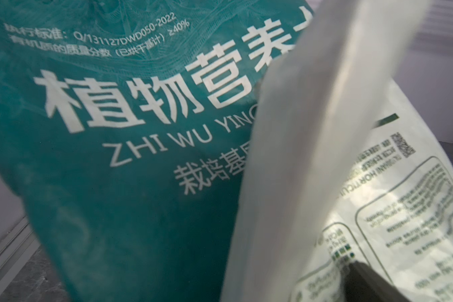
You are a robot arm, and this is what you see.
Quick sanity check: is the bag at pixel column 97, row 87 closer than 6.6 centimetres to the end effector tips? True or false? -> false
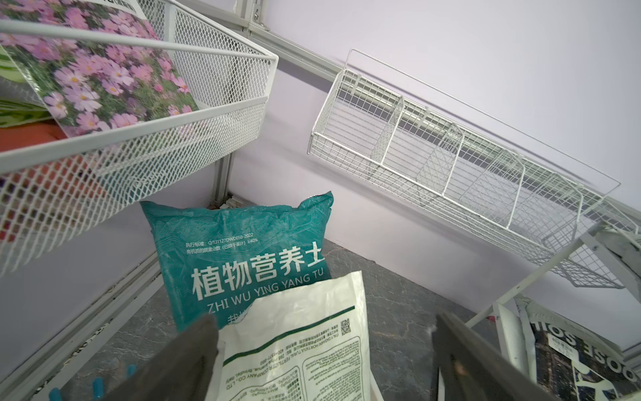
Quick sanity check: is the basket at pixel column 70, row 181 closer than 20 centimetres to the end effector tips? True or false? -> true
